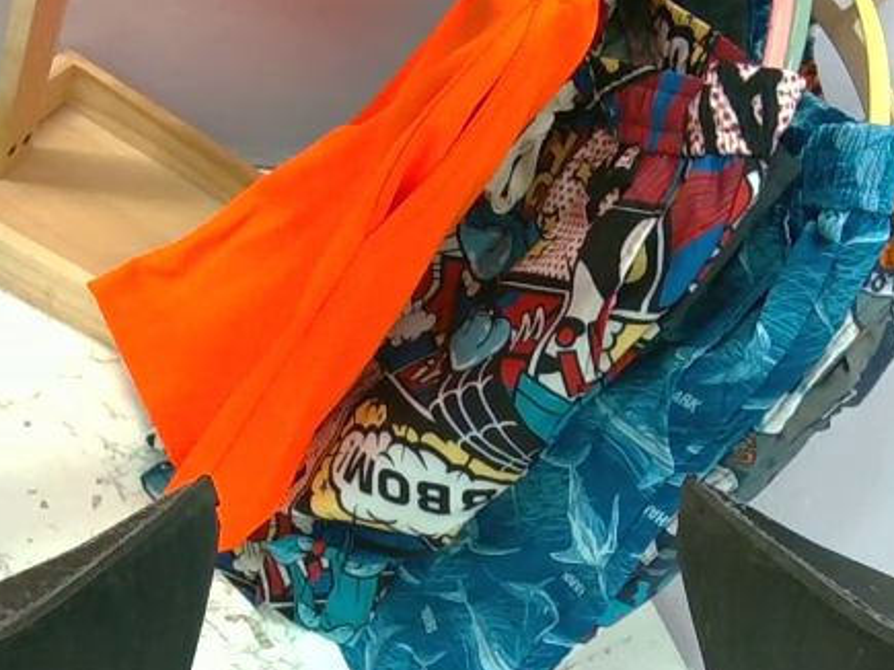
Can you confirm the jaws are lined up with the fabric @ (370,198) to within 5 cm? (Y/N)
N.
